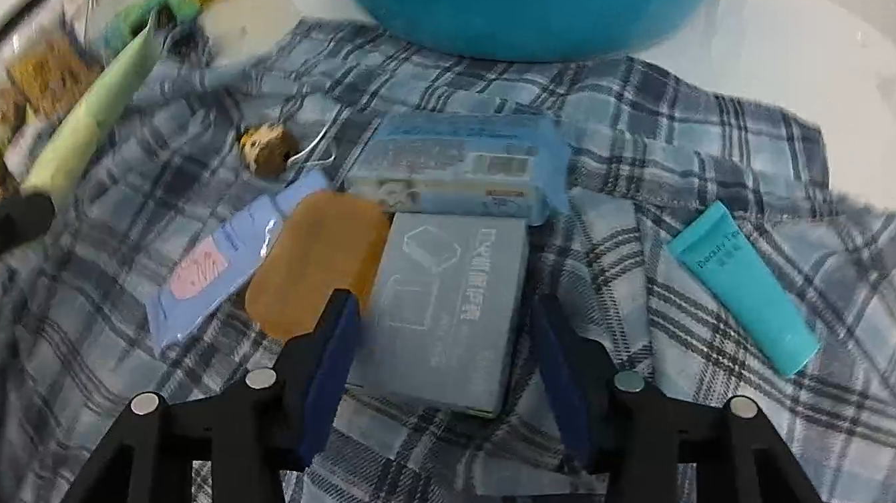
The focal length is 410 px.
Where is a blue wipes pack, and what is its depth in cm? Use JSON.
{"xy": [463, 165], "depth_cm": 14.3}
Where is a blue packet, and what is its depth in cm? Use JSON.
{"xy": [216, 265], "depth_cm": 15.5}
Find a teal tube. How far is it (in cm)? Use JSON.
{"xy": [744, 285], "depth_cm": 11.1}
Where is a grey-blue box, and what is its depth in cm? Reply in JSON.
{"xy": [450, 311], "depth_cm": 11.5}
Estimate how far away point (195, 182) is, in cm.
19.7
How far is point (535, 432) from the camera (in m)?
0.101
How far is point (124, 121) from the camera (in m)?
0.250
